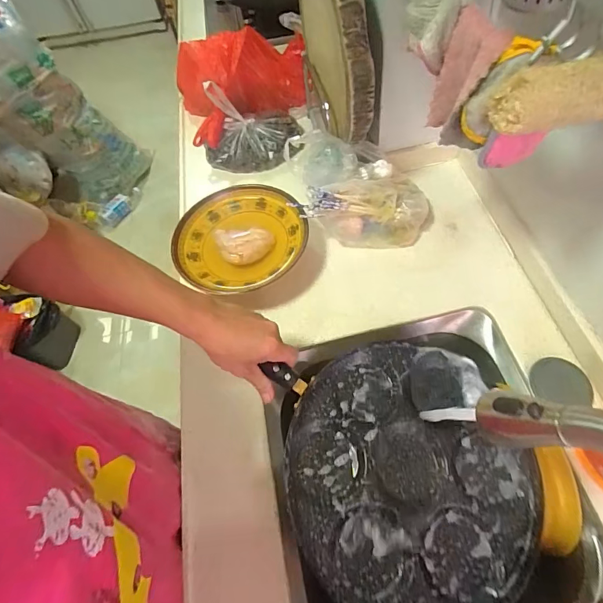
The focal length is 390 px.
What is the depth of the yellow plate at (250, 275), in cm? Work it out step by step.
Opposite edges: (171, 239), (307, 239)
Physical size ≈ 24.5 cm
Apparent size = 307 - 171 = 136 px
Depth = focal length * physical size / apparent size = 390 * 24.5 / 136 = 70.3 cm
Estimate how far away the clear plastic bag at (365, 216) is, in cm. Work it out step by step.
Opposite edges: (301, 212), (430, 203)
Physical size ≈ 24.1 cm
Apparent size = sqrt((430 - 301)^2 + (212 - 203)^2) = 129 px
Depth = focal length * physical size / apparent size = 390 * 24.1 / 129 = 72.9 cm
